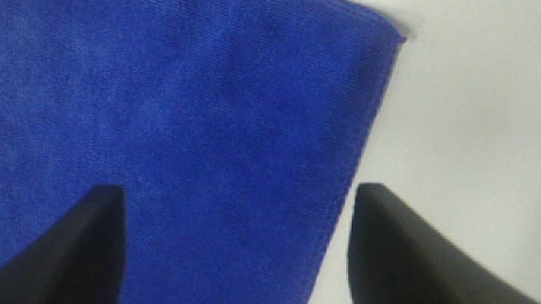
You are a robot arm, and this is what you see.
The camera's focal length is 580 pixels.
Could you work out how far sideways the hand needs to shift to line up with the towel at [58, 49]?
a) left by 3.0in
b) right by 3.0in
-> a) left by 3.0in
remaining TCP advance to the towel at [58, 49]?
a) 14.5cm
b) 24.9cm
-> a) 14.5cm
